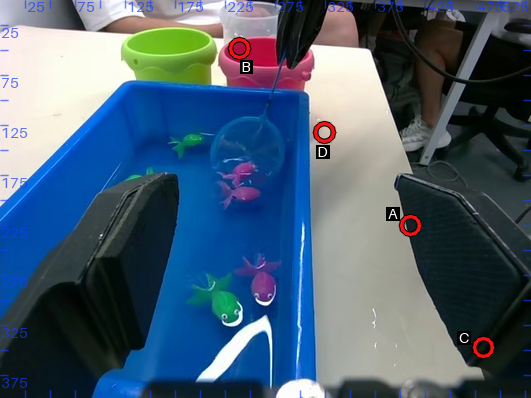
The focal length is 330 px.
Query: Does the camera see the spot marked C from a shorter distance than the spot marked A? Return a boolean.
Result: true
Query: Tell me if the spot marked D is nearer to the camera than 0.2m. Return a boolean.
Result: false
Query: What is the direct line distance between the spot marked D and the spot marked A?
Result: 0.343m
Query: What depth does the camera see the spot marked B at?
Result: 0.408m
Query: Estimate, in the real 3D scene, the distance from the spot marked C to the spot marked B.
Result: 0.414m
